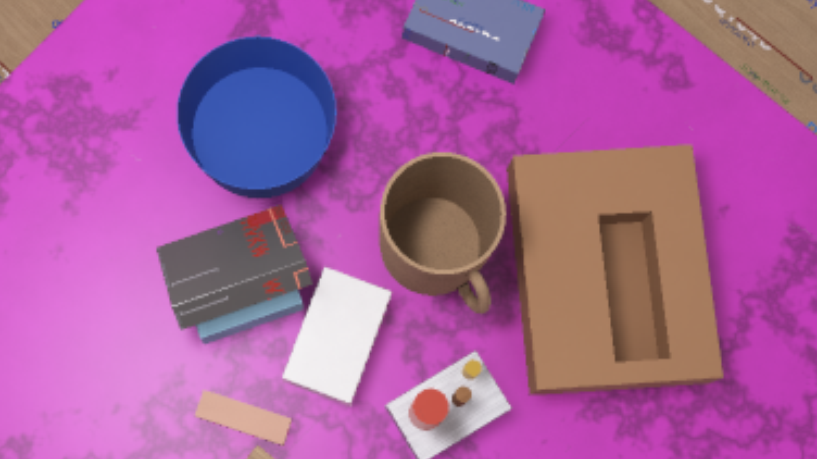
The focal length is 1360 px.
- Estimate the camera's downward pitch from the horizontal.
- 77 degrees
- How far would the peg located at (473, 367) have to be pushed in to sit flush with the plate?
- 2.7 cm
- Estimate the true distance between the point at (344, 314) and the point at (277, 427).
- 10.9 cm
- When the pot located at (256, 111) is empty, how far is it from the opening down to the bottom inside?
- 5.7 cm
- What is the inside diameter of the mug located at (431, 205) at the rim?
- 9.1 cm
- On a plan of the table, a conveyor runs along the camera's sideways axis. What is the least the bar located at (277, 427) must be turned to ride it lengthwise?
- 17 degrees
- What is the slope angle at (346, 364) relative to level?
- 0 degrees
